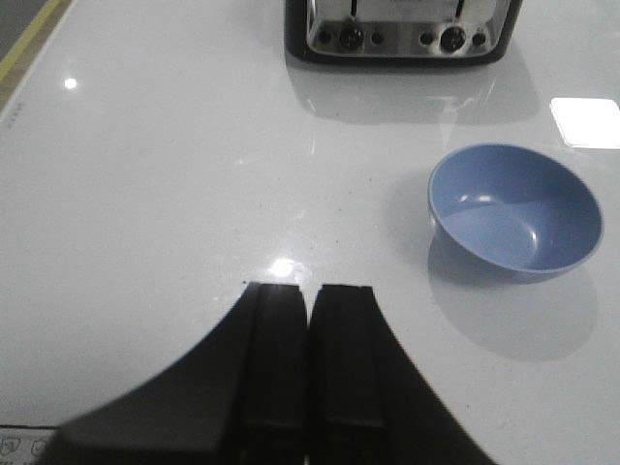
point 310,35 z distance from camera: 538 millimeters.
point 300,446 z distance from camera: 72 millimeters.
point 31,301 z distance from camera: 385 millimeters.
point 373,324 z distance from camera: 99 millimeters.
